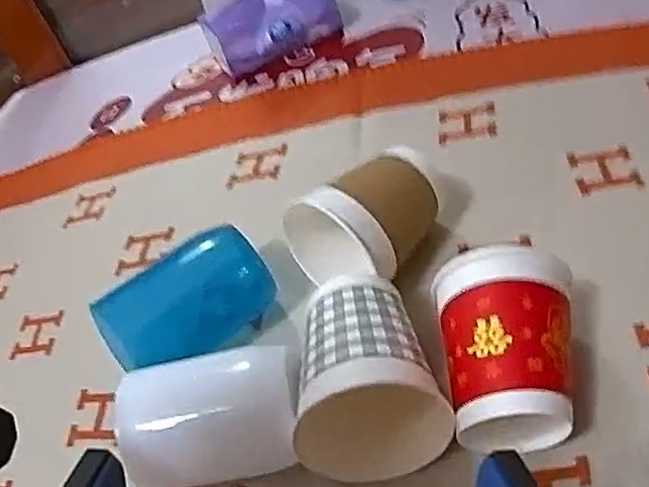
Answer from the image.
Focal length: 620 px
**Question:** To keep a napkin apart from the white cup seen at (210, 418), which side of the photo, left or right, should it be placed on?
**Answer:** Right.

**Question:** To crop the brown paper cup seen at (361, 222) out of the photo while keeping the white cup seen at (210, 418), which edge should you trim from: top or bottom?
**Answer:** Top.

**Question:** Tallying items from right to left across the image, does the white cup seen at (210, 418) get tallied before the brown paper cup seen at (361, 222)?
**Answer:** No.

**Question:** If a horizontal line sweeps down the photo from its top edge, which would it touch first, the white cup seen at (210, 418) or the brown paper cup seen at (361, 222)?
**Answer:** The brown paper cup.

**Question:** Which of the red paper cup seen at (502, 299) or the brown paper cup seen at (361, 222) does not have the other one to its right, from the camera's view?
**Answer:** The red paper cup.

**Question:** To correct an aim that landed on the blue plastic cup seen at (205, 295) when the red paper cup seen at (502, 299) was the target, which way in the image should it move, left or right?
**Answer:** Right.

